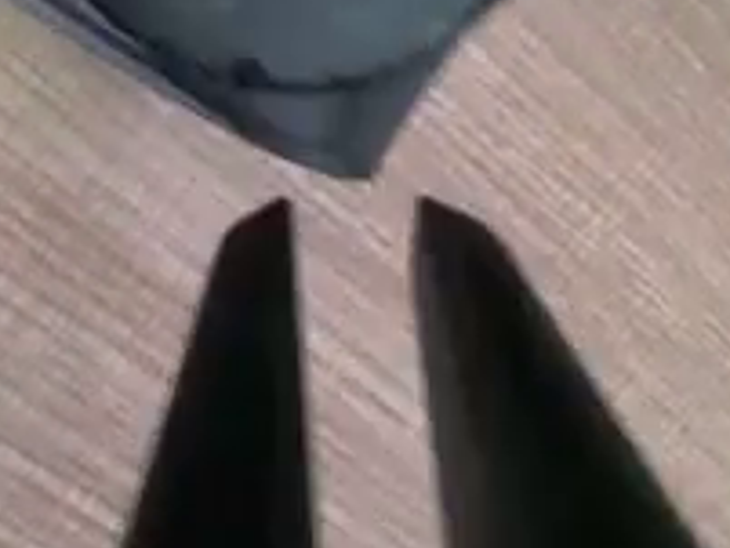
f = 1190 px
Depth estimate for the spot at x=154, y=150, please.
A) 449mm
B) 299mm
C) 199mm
C)
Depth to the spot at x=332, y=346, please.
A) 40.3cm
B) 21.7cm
B)
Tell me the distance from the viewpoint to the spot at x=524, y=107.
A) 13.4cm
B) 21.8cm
B)
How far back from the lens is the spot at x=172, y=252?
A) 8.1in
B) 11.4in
A)
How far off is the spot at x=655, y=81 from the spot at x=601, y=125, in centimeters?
1.3cm
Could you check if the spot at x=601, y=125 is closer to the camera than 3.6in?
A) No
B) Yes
A)
